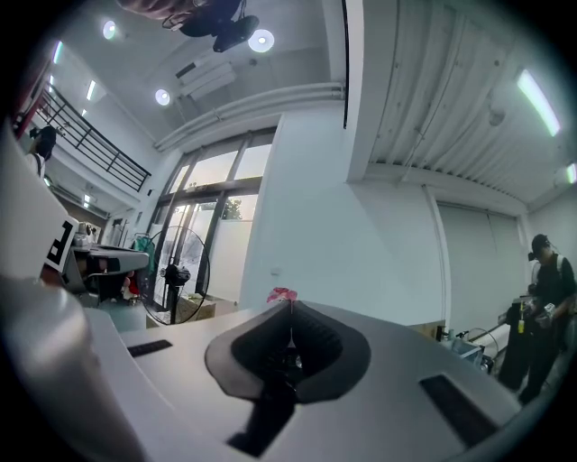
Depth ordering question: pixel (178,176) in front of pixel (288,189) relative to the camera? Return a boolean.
False
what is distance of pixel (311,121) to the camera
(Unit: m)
2.31
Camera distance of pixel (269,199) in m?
1.83
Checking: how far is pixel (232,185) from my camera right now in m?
2.47
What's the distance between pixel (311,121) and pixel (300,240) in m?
2.50
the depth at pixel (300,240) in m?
1.55
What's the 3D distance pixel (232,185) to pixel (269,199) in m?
1.16
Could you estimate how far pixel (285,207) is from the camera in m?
1.73
